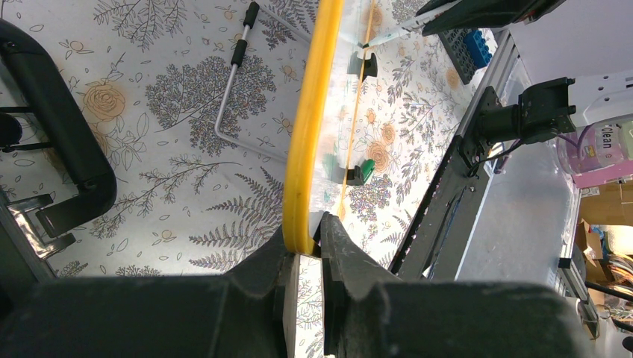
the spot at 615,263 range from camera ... 278.4 cm
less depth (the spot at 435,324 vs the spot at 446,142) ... The spot at 435,324
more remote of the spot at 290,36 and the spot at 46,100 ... The spot at 290,36
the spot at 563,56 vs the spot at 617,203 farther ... The spot at 617,203
